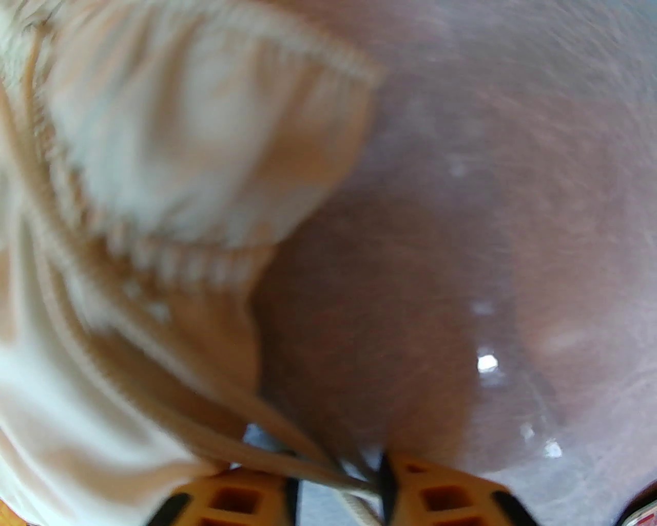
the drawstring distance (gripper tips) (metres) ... 0.08
